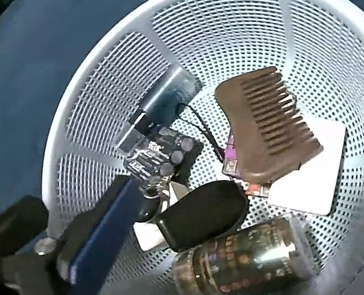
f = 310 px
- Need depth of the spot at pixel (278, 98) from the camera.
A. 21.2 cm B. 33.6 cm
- A
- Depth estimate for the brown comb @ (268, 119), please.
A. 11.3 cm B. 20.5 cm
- B
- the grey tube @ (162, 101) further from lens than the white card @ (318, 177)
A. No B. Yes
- B
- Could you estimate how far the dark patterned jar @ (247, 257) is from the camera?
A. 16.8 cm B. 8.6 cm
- A
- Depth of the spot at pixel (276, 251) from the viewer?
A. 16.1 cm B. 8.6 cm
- A
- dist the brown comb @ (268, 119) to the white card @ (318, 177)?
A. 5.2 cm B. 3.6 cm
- A
